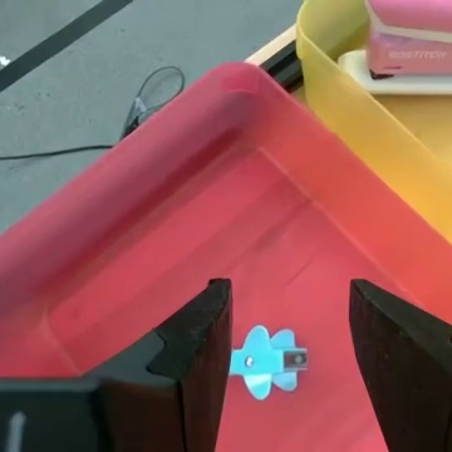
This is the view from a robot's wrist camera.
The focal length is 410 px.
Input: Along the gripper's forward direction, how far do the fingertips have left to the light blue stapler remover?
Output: 0.081 metres
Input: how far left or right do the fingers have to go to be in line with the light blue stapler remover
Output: left by 0.005 metres
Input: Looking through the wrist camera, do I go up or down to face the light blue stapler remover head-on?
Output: down
